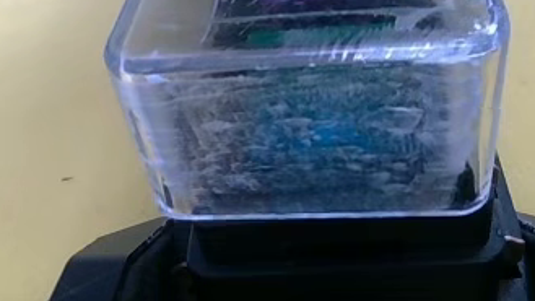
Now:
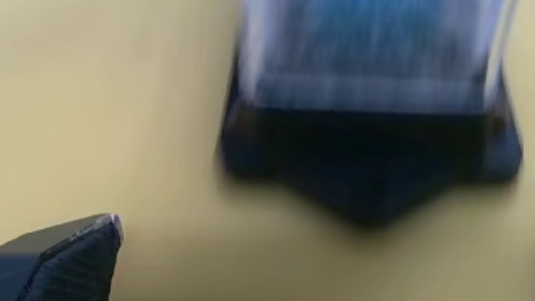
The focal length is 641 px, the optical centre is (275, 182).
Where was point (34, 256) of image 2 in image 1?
on the gripper
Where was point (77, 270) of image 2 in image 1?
on the gripper
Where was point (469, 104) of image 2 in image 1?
moved
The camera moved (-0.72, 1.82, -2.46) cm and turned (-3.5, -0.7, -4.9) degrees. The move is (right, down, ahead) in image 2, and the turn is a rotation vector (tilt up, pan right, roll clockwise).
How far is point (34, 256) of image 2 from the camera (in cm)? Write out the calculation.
Match in image 1: it moves with the camera, so can't triangulate
Estimated depth: about 7.4 cm
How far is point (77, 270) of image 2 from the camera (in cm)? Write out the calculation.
Match in image 1: it moves with the camera, so can't triangulate
Estimated depth: about 8.0 cm
